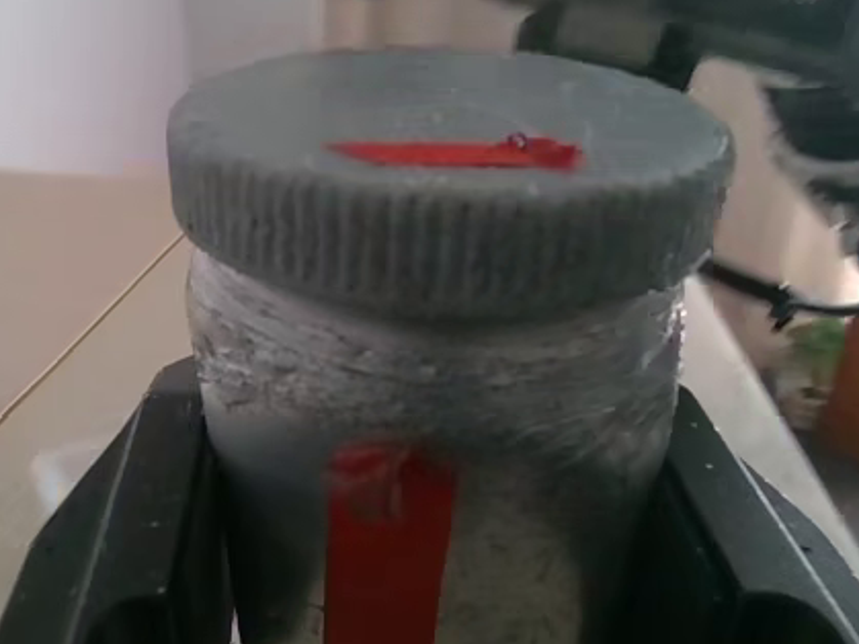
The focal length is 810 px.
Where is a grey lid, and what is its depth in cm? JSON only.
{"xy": [322, 224], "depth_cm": 5.4}
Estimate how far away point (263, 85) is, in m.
0.073
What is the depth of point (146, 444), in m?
0.072
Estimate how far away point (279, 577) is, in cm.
7.0
